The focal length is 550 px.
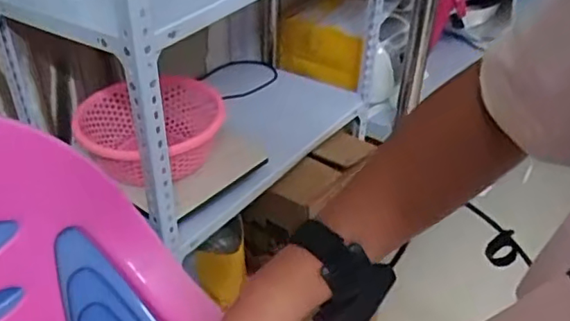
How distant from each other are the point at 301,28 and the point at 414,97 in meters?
0.354

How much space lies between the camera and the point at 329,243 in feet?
1.362

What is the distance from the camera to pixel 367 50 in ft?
4.414

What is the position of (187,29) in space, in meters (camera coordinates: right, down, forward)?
(-0.146, -0.191, 0.805)

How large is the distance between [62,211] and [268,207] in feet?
2.124

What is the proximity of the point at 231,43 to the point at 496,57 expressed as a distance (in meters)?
1.160

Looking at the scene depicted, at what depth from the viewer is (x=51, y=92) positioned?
1.105 metres

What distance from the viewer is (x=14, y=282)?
588 mm

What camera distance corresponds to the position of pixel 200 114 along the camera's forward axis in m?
1.191

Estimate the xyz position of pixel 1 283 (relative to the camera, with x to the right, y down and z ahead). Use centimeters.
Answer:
(-32.6, 14.1, 57.7)

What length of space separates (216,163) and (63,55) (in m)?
0.387

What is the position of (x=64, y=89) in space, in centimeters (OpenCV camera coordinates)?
(-47.2, -15.3, 112.2)

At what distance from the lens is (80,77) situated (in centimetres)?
115.2

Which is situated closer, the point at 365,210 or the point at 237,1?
the point at 365,210

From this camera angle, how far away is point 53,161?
58.9 cm

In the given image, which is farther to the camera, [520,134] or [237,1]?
[237,1]

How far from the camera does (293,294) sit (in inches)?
15.81

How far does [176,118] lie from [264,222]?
11.59 inches

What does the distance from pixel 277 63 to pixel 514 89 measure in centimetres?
118.6

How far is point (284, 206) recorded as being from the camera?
122.6 centimetres
